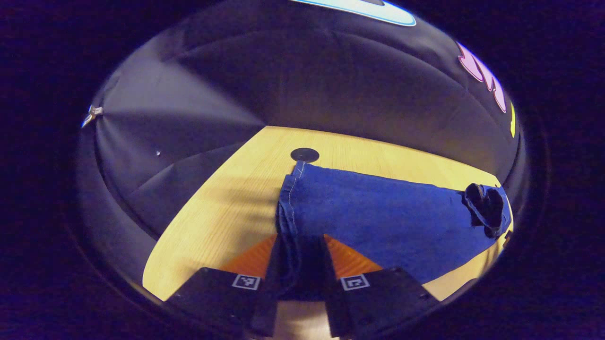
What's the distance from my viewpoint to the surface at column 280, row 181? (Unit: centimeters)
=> The surface at column 280, row 181 sits about 21.3 centimeters away.
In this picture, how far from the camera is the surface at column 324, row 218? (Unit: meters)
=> The camera is 0.155 meters from the surface at column 324, row 218.
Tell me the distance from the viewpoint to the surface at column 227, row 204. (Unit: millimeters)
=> Approximately 174 millimeters.
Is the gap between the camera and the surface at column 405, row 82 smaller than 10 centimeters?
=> no
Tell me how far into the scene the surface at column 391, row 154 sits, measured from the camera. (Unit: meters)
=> 0.288 meters from the camera.
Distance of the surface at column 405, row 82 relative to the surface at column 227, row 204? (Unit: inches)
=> Estimated: 15.1 inches.
